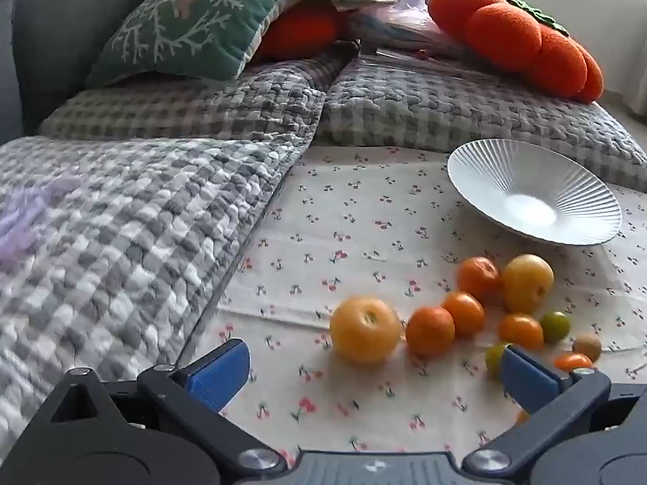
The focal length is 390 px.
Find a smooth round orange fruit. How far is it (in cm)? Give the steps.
Position in the image: (364, 323)
Edge pixels: (330, 330), (401, 330)
Apparent span = 401 - 330 = 71 px
Physical span ≈ 5.1 cm
Distance from the camera = focal length * physical span / apparent span = 390 * 5.1 / 71 = 28.0 cm
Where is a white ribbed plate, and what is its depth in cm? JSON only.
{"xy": [537, 193], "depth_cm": 45.9}
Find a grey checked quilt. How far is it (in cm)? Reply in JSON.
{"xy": [379, 102], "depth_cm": 50.5}
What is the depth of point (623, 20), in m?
1.745
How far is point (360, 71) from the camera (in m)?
0.587
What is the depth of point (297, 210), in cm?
41.2
